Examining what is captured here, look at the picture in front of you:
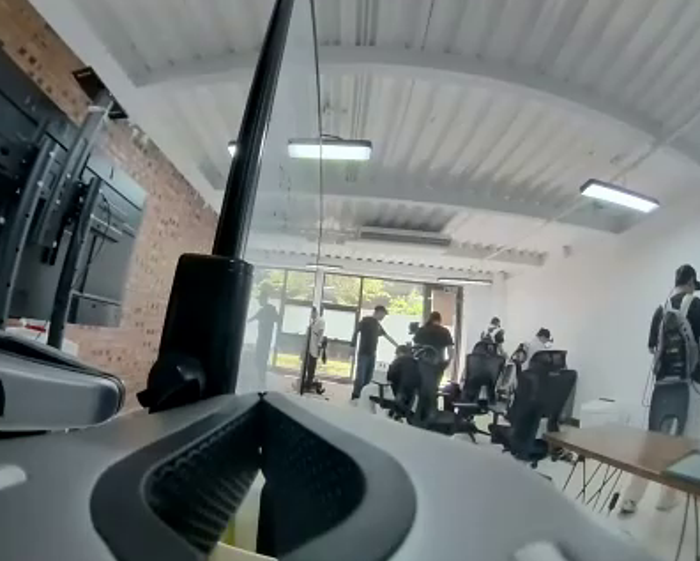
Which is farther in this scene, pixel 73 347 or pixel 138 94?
pixel 138 94

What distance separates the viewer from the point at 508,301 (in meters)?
4.950

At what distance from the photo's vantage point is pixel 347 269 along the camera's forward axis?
4.833 metres

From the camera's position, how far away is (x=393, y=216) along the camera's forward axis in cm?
352.1

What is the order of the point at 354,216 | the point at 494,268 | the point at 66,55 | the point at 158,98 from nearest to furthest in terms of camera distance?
the point at 66,55
the point at 158,98
the point at 354,216
the point at 494,268

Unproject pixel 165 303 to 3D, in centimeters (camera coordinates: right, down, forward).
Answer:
(-157.3, 22.1, 193.7)

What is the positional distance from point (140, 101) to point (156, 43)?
1.408ft

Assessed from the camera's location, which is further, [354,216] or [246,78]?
[354,216]

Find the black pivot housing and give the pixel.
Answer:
(198, 324)

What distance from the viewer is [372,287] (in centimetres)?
496.4

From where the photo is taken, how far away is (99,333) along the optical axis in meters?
1.205

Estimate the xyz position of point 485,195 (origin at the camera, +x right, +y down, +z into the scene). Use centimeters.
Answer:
(147.5, -87.2, 280.4)

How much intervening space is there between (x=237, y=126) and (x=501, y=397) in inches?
146.69

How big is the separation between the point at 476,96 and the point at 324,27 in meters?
1.102

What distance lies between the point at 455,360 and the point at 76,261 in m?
5.317

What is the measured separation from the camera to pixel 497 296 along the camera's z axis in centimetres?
504.0

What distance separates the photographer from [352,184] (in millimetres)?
2752

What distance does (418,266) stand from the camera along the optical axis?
16.081 ft
